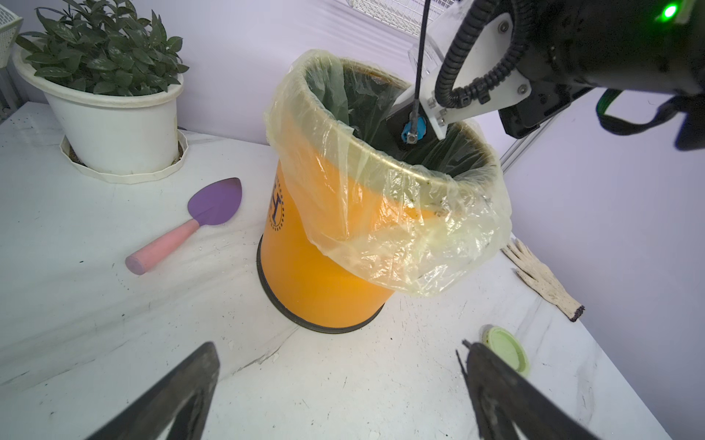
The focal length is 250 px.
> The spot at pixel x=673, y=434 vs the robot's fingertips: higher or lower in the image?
Lower
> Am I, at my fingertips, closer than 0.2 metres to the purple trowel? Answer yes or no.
No
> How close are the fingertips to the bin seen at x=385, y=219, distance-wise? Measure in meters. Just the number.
0.105
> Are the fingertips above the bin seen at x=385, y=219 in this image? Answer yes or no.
No
